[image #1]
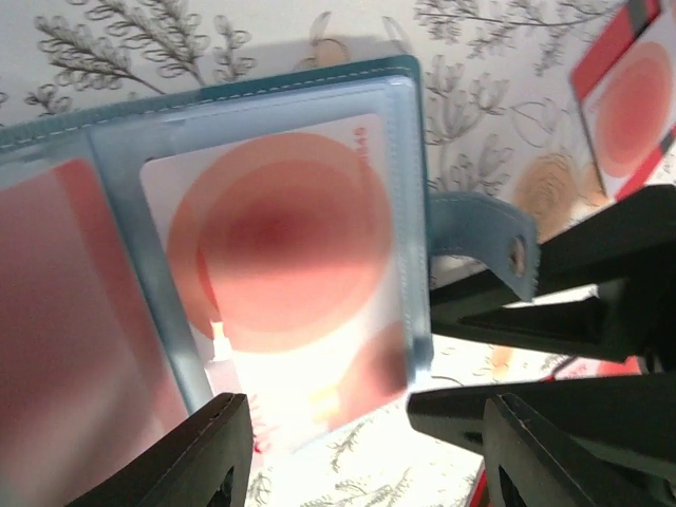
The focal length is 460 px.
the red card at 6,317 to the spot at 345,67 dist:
89 millimeters
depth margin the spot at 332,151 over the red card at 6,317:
27 millimeters
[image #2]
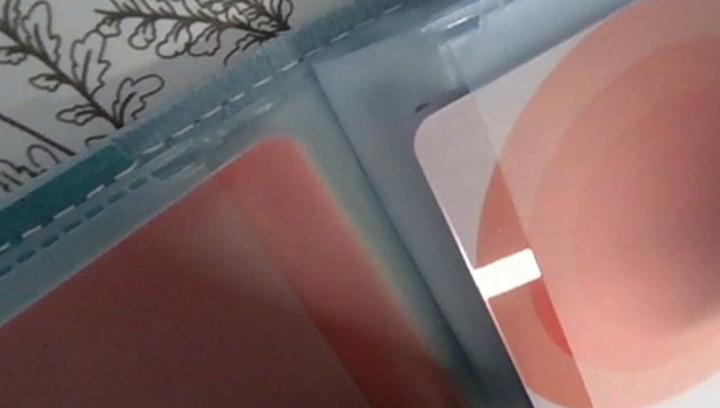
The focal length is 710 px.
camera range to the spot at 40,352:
72 millimeters
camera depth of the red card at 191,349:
77 millimeters
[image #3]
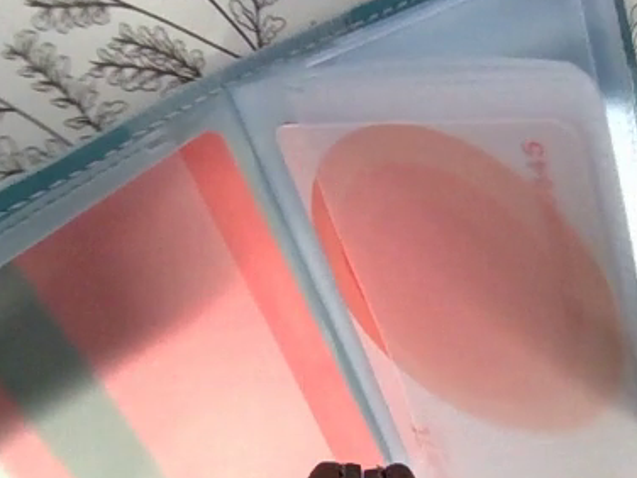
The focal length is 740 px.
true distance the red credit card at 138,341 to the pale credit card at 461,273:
55 millimeters
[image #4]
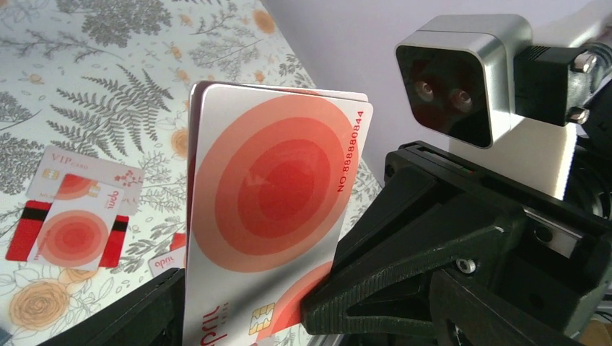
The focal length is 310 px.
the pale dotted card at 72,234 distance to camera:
296 millimeters
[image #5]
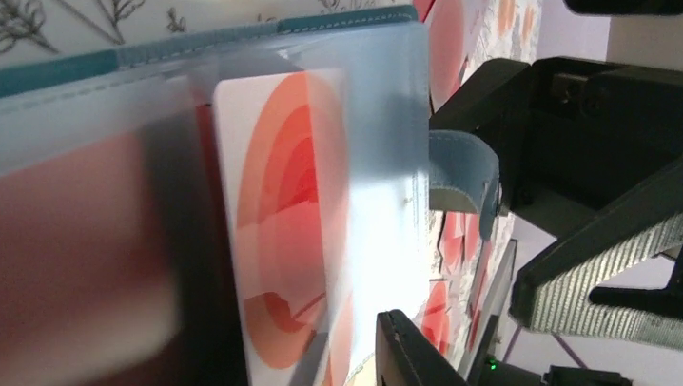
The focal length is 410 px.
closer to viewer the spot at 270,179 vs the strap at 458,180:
the spot at 270,179
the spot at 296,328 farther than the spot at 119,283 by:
26 millimeters
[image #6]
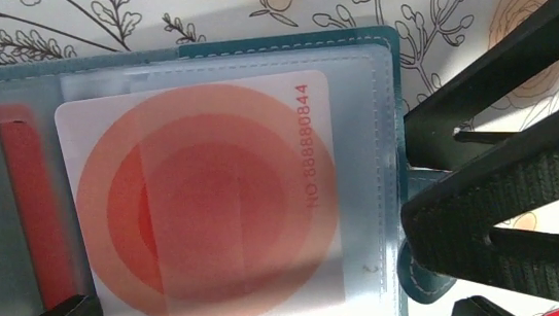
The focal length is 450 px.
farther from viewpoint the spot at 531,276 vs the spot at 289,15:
the spot at 289,15
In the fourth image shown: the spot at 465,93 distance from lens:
111 millimeters
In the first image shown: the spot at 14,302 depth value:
78 millimeters
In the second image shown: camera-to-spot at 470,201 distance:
72 millimeters
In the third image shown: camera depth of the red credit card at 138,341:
122 millimeters
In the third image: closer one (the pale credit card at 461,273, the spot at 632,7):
the pale credit card at 461,273
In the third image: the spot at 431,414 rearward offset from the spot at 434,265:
22 millimeters
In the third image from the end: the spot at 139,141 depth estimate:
361 millimeters
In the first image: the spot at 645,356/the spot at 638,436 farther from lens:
the spot at 645,356
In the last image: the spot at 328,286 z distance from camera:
106 millimeters
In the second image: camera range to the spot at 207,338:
77 millimeters
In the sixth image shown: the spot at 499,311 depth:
82 millimeters
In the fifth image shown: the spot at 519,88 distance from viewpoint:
160 millimeters
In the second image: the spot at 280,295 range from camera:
78 millimeters
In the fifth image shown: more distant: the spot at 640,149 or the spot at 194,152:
the spot at 640,149
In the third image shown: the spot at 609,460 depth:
100 millimeters
